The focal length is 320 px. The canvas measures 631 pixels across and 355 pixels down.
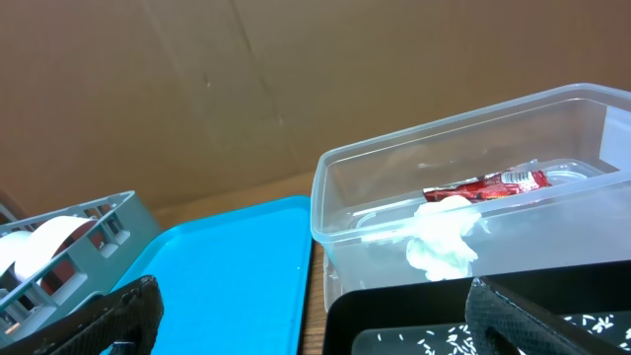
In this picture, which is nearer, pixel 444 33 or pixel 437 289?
pixel 437 289

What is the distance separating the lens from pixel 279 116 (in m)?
0.605

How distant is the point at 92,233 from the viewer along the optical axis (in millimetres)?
453

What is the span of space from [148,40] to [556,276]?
66.1cm

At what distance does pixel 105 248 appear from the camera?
18.59 inches

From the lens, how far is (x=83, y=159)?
0.715 meters

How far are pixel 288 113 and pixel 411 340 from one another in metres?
0.441

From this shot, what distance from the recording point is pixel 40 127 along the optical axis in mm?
690

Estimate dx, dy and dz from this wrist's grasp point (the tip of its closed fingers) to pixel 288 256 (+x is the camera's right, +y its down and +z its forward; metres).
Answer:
(-0.031, 0.070, 0.320)

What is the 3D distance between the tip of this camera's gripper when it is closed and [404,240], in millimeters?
177

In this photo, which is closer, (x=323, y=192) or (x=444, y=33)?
(x=323, y=192)

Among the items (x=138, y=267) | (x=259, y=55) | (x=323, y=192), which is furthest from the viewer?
(x=259, y=55)

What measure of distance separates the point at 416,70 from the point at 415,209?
263mm

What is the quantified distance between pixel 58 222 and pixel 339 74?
48.4cm

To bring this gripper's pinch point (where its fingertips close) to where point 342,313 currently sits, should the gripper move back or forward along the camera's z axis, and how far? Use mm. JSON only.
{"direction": "forward", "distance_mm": 176}

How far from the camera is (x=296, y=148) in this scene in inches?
24.83

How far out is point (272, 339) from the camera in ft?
1.003

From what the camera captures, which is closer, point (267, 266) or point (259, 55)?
point (267, 266)

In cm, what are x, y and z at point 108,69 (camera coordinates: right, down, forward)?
(-38.8, -20.3, 60.3)

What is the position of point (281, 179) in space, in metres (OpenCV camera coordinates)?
(-0.064, 0.008, 0.659)

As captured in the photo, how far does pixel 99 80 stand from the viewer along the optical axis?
61.7cm

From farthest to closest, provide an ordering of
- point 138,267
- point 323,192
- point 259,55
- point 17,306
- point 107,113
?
1. point 107,113
2. point 259,55
3. point 138,267
4. point 17,306
5. point 323,192

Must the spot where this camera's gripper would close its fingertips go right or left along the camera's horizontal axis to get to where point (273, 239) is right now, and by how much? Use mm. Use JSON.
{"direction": "left", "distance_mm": 57}

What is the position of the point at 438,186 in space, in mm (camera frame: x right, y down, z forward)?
(165, 14, 420)

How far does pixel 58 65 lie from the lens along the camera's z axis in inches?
24.18

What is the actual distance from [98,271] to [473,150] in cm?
53.2

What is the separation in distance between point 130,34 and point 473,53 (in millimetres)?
591
